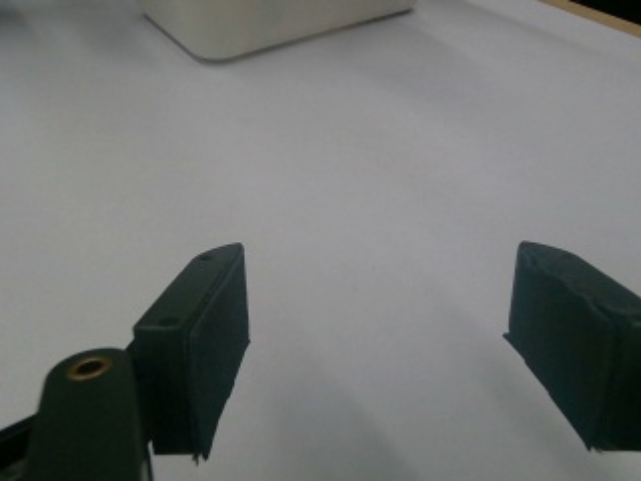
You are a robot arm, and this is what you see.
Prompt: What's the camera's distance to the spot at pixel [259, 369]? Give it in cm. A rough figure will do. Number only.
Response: 15

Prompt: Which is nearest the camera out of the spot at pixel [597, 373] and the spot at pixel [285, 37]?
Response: spot at pixel [597, 373]

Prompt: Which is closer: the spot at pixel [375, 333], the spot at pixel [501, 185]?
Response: spot at pixel [375, 333]

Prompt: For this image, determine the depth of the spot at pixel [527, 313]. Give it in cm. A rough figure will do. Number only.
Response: 9

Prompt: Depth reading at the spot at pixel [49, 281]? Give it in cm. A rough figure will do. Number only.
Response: 18

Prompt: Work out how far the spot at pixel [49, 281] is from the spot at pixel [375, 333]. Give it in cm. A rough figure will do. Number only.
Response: 13

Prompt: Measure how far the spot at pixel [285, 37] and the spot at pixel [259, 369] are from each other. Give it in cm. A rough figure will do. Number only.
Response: 26

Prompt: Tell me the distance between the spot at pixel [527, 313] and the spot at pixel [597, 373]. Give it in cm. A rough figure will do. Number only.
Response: 2

